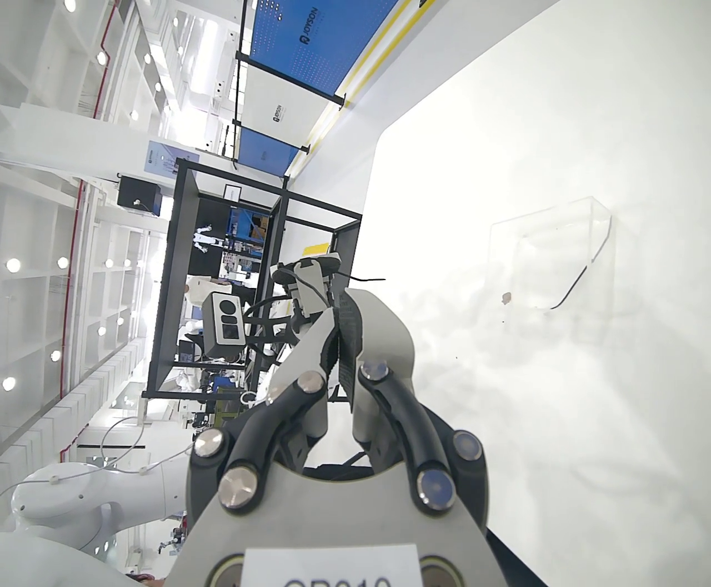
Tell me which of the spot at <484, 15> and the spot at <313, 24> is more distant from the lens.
the spot at <313, 24>

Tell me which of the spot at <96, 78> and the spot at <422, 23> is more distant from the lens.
the spot at <96, 78>

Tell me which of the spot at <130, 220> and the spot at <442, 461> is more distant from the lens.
the spot at <130, 220>

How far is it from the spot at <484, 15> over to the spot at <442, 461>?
about 188 cm

